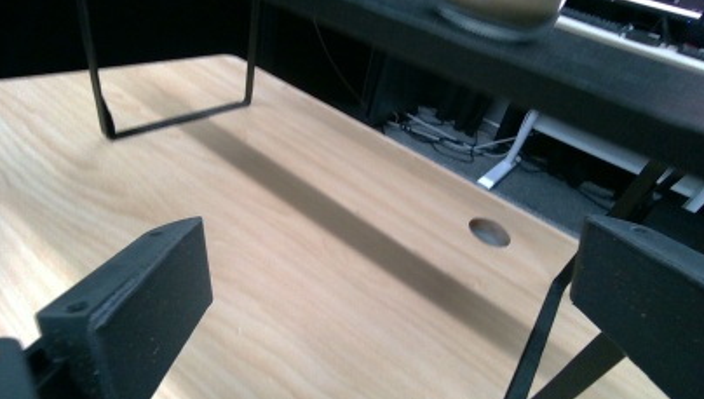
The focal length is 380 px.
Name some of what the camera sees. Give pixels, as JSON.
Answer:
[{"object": "beige jar", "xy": [499, 2]}]

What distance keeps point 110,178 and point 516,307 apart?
375 millimetres

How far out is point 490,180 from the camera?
67.33 inches

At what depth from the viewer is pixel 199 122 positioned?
0.440m

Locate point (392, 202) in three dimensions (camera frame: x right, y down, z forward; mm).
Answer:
(44, 4, 410)

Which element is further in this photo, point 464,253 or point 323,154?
point 323,154

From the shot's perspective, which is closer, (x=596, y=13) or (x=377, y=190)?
(x=377, y=190)

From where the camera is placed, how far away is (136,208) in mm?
312

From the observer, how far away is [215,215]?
328 mm

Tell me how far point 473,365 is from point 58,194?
0.346 meters

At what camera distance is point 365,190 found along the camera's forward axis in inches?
16.35

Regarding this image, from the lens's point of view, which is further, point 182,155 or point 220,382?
point 182,155

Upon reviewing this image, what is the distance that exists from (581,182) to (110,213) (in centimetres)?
207.7

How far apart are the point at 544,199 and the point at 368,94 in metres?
0.997

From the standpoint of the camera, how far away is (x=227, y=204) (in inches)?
13.44

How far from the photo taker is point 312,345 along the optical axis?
25.0cm

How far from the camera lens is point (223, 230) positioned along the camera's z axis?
1.036 feet

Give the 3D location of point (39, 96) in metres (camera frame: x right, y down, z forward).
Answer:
(-0.332, -0.109, 0.401)
